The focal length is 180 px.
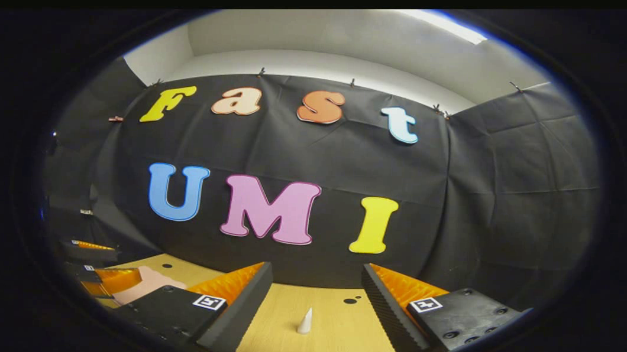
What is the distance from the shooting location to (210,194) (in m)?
0.682

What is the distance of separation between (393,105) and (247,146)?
76.3cm

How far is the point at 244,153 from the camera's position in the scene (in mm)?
715

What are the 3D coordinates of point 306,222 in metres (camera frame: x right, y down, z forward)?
(-0.027, 0.210, 0.689)

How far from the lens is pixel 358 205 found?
28.11 inches

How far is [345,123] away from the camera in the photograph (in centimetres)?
76.3

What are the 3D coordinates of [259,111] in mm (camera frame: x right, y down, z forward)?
(-242, -345, 744)

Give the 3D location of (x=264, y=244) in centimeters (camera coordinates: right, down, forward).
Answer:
(-20.8, 31.6, 67.1)

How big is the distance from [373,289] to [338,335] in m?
0.582

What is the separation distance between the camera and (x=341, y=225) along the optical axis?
699 millimetres

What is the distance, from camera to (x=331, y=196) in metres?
0.711

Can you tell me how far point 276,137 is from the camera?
729mm

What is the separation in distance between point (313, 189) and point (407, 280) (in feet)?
2.041

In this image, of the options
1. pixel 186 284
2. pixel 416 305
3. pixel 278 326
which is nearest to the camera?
pixel 416 305

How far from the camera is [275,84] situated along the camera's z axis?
2.572 feet

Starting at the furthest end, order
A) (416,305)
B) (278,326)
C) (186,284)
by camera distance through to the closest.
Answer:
(186,284)
(278,326)
(416,305)

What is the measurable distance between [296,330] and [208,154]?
34.57 inches

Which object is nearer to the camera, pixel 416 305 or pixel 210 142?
pixel 416 305

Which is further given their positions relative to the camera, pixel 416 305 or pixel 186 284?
pixel 186 284

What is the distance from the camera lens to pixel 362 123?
768 mm

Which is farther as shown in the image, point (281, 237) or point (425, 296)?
point (281, 237)

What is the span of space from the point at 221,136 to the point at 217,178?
22.0cm

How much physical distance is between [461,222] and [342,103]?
92.7cm
